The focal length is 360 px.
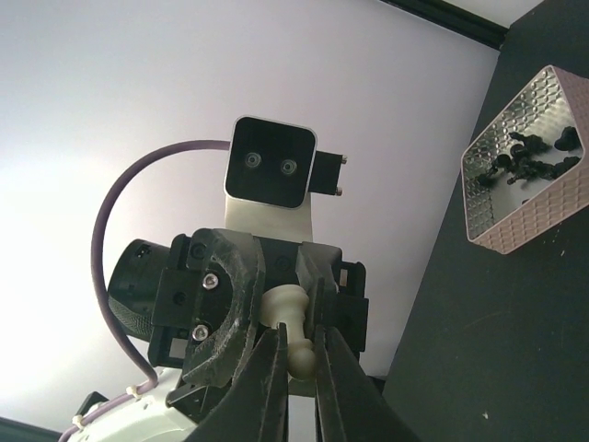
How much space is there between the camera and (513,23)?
671mm

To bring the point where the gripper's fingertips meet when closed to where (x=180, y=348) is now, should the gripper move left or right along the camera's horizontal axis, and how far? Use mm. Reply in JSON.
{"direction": "left", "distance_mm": 56}

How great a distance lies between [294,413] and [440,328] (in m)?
0.360

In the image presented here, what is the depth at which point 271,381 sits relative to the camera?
64 millimetres

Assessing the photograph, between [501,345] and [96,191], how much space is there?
2.308 feet

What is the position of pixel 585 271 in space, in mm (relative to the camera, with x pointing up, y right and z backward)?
(-48, 286, -345)

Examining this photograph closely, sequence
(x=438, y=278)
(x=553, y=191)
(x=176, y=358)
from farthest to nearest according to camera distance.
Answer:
1. (x=438, y=278)
2. (x=553, y=191)
3. (x=176, y=358)

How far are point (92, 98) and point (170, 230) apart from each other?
0.290 meters

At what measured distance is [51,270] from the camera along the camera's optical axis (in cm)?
69.1

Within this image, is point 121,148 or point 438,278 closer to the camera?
point 438,278

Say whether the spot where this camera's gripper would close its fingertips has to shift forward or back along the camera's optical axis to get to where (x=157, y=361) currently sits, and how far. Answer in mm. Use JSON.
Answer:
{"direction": "forward", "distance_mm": 70}

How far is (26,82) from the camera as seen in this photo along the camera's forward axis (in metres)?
0.666

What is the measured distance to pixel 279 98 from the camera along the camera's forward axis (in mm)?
695

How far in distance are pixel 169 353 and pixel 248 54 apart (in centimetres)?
64.4

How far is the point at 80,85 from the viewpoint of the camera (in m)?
0.671

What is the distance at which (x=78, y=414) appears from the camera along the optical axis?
389 millimetres

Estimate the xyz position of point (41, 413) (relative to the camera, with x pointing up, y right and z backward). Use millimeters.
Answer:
(-385, -500, -715)

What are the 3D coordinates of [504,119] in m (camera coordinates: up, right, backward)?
(0.144, 0.299, -0.498)

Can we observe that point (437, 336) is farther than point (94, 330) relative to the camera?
No

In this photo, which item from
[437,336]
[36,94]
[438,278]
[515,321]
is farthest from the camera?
[36,94]

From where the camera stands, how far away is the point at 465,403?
17.41 inches

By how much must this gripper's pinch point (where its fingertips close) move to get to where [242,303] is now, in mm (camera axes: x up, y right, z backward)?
(12, -16, 0)

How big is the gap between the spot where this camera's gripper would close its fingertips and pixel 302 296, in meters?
0.014

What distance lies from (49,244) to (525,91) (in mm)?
829

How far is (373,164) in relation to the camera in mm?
712

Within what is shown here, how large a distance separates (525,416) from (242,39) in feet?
2.347

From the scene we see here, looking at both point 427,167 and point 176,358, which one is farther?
point 427,167
